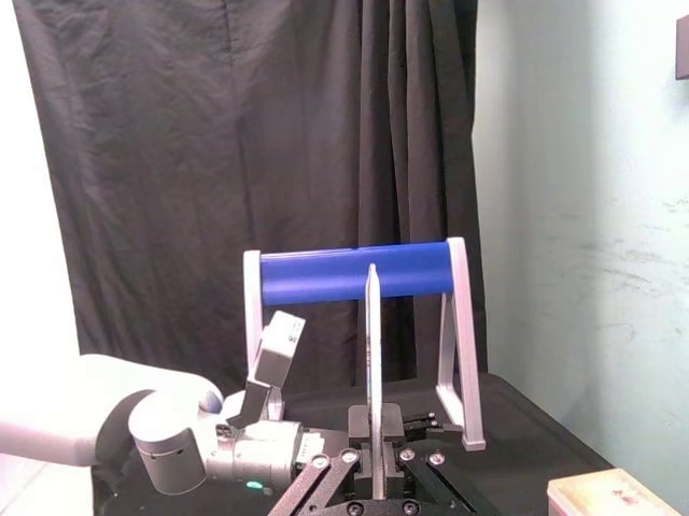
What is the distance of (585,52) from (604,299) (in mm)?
500

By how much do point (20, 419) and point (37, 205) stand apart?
4.084 ft

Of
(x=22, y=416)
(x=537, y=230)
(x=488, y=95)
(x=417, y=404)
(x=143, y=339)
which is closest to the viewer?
(x=22, y=416)

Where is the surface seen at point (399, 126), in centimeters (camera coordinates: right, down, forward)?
(11.6, -31.6, 96.3)

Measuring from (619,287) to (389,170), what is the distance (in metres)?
0.563

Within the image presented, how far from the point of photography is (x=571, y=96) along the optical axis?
2.934ft

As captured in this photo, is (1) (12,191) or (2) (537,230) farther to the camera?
(1) (12,191)

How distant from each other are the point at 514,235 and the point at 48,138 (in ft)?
4.819

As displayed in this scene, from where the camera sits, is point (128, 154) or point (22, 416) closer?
point (22, 416)

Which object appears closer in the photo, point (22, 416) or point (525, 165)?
point (22, 416)

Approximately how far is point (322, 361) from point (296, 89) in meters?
0.766

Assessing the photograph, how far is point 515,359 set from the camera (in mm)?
1243

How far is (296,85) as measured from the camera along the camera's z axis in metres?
1.175

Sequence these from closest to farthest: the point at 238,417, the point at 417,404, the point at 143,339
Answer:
the point at 238,417 → the point at 417,404 → the point at 143,339

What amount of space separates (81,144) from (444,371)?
1.312 meters

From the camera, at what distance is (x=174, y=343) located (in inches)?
53.72

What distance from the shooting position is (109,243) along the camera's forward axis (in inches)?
53.49

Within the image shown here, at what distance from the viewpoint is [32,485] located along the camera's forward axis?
4.961 ft

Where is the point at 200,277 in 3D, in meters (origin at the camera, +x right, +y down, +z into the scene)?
(-0.460, 0.040, 1.315)

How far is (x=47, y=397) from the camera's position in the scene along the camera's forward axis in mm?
379

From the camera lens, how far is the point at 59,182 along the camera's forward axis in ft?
4.466

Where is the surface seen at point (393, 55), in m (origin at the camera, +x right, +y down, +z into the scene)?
(0.100, -0.468, 0.940)

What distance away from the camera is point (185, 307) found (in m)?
1.340
